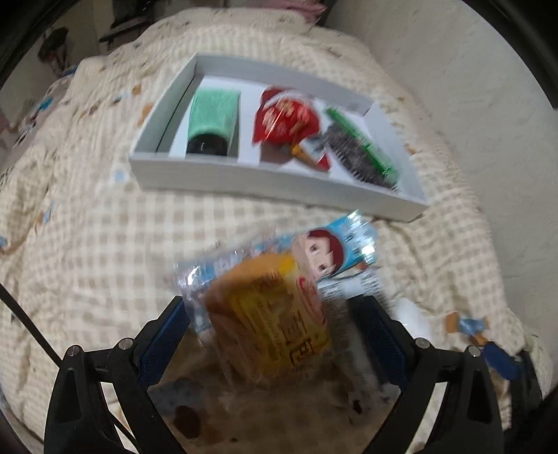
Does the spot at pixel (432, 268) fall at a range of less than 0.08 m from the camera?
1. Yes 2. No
2. No
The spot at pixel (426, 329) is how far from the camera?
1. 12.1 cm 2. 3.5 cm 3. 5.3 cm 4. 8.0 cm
1. 12.1 cm
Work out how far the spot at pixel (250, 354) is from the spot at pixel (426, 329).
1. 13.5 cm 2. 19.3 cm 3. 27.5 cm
1. 13.5 cm
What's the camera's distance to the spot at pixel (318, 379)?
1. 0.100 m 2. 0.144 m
1. 0.100 m
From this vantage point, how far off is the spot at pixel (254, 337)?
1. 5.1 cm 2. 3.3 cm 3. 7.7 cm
3. 7.7 cm
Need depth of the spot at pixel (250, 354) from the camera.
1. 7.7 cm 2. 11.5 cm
1. 7.7 cm
